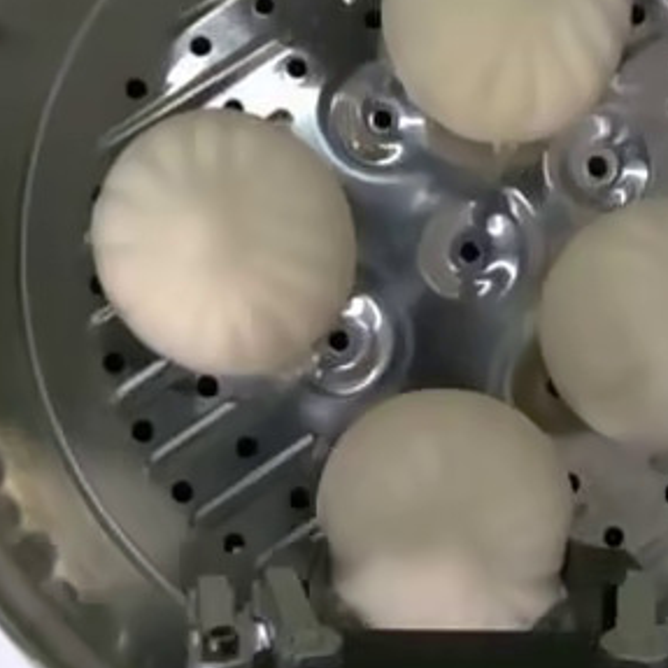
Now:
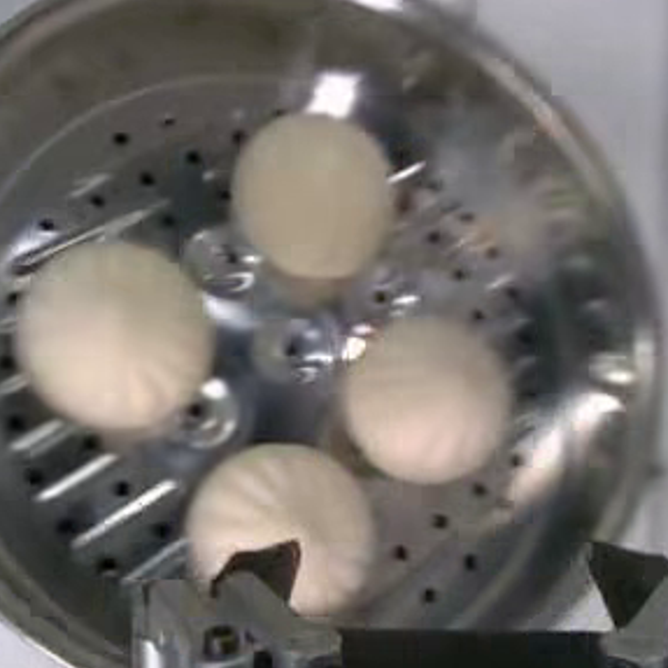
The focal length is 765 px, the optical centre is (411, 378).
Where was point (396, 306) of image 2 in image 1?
[622, 180]
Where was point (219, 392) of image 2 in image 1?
[367, 315]
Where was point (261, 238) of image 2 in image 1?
[419, 84]
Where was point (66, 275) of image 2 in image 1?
[145, 164]
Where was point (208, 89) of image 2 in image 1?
out of view
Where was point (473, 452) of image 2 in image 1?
out of view
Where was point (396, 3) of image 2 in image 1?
out of view
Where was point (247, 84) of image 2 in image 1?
out of view
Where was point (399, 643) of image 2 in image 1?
on the gripper
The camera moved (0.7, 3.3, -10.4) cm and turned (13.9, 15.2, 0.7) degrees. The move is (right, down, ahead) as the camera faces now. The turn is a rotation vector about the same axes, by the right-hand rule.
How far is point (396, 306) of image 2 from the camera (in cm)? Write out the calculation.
In image 1: (622, 180)
Lens distortion: small
Without the rotation = (622, 180) rotated by (-13.9, -15.2, -0.7) degrees = (409, 373)
Disparity in y = 373 - 306 = 67 px
Pixels from centre = 373 - 378 = -5 px
Depth = (focal length * move down - pixels from centre * move ahead) / disparity = (765 * 3.3 - (-5) * (-10.4)) / 67 = (2524.5 - 52) / 67 = 2472.5 / 67 = 36.9 cm
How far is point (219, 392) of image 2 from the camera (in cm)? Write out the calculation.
In image 1: (367, 315)
Lens distortion: small
Without the rotation = (367, 315) rotated by (-13.9, -15.2, -0.7) degrees = (153, 506)
Disparity in y = 506 - 392 = 114 px
Pixels from centre = 506 - 378 = 128 px
Depth = (focal length * move down - pixels from centre * move ahead) / disparity = (765 * 3.3 - 128 * (-10.4)) / 114 = (2524.5 - (-1331.2)) / 114 = 3855.7 / 114 = 33.8 cm
